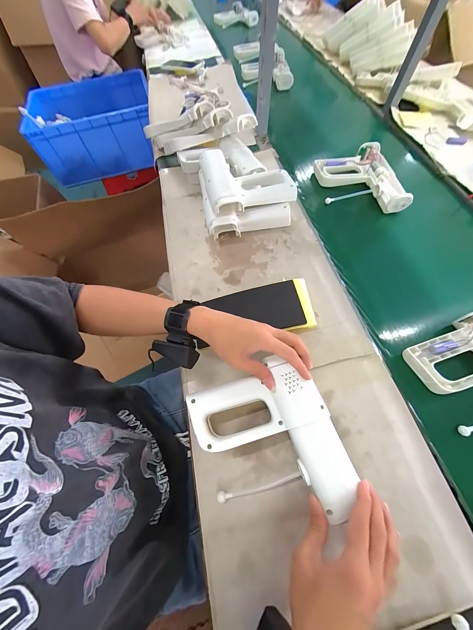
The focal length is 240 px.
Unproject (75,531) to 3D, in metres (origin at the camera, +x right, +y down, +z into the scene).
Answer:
(-0.162, 0.219, 0.238)

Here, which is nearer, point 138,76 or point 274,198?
point 274,198

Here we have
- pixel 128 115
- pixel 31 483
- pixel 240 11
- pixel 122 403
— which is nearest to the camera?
pixel 31 483

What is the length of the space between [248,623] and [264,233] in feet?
2.04

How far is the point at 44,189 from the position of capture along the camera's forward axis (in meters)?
1.21

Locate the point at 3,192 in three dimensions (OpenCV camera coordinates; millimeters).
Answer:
(-1247, -656, 1262)

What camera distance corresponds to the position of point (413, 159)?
713mm

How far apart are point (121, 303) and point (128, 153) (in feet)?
3.58

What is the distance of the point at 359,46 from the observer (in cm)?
89.5

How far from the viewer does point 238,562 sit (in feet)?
0.98

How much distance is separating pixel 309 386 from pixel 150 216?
3.604 ft

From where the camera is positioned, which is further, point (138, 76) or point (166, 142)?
point (138, 76)

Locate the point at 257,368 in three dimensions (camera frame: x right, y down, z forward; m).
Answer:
(0.029, 0.075, 0.331)

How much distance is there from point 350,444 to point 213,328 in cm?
26.8

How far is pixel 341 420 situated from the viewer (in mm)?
366

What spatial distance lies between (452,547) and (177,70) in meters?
1.59

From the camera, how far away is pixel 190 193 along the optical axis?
62.4cm

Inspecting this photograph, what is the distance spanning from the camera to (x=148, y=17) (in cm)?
117.7

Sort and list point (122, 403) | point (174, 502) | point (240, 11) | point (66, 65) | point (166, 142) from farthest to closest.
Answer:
point (240, 11)
point (66, 65)
point (166, 142)
point (122, 403)
point (174, 502)

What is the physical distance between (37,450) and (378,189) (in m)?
0.78

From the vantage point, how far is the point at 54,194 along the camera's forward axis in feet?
4.12

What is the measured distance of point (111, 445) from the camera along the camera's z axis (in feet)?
1.08

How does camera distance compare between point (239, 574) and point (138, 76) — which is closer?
point (239, 574)
